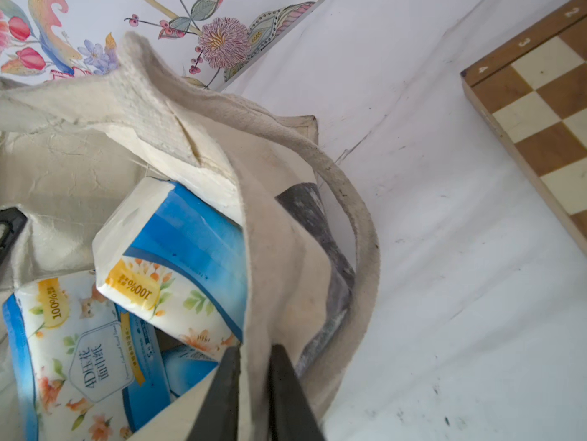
point (x=502, y=396) depth = 8.7 inches.
point (x=90, y=284) observed depth = 8.3 inches.
distance camera to point (x=583, y=101) = 7.8 inches.
distant one of point (x=475, y=266), point (x=405, y=73) = Point (x=405, y=73).
point (x=118, y=34) depth = 15.6 inches.
